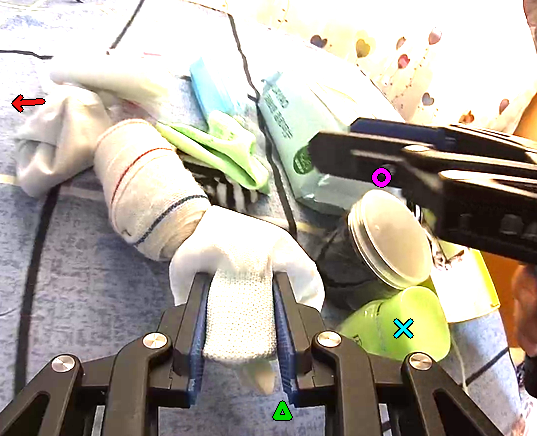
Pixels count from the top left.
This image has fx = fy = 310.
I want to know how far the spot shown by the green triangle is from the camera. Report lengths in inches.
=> 5.6
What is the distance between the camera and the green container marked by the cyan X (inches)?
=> 5.5
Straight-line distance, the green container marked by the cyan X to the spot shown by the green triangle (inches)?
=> 3.0
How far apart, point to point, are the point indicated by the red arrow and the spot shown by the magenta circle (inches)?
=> 9.9
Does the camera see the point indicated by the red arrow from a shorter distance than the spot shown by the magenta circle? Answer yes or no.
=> No
